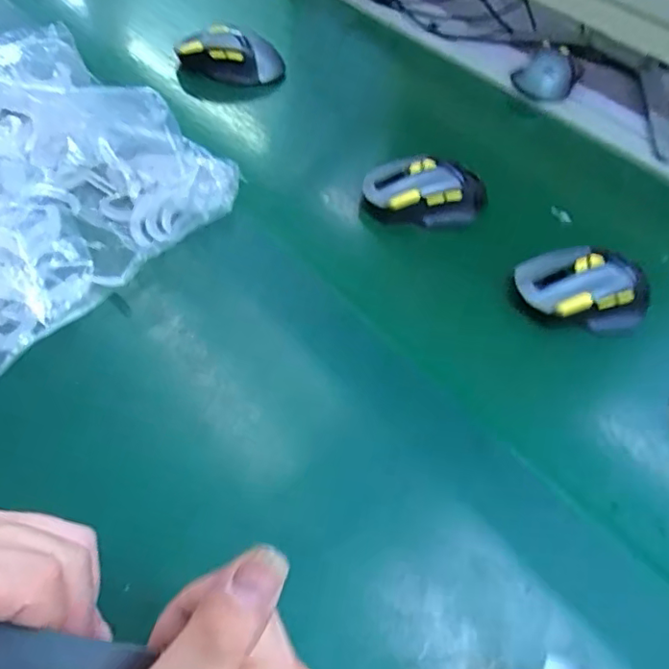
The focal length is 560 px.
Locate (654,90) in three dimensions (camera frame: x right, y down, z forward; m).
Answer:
(0.426, -0.324, 0.748)

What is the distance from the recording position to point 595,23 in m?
0.653

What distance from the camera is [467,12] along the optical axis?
0.833 meters

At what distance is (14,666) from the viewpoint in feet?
0.617

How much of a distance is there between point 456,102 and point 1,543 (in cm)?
65.5

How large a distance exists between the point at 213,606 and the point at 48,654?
0.064 metres

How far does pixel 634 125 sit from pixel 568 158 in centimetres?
8.2

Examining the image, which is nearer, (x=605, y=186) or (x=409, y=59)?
(x=605, y=186)

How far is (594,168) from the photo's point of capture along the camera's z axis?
591 mm

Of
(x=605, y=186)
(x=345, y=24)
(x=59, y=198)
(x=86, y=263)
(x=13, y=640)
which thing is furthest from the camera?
(x=345, y=24)

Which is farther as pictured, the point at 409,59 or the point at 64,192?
the point at 409,59

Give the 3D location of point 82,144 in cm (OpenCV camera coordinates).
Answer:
(-20.9, -15.7, 46.6)

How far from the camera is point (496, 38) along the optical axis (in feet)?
2.474

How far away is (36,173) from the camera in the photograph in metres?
0.462

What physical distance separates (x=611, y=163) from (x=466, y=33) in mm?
325

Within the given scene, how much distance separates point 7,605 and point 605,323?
418mm

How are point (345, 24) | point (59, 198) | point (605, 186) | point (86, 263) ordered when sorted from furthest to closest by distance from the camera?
point (345, 24) > point (605, 186) > point (59, 198) > point (86, 263)

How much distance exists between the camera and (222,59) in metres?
0.628

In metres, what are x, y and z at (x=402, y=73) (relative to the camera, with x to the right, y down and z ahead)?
(0.089, -0.342, 0.736)

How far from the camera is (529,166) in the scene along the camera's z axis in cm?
61.4

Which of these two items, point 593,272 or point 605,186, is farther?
point 605,186

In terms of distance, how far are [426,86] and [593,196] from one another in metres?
0.260

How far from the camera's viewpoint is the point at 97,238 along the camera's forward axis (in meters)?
0.429
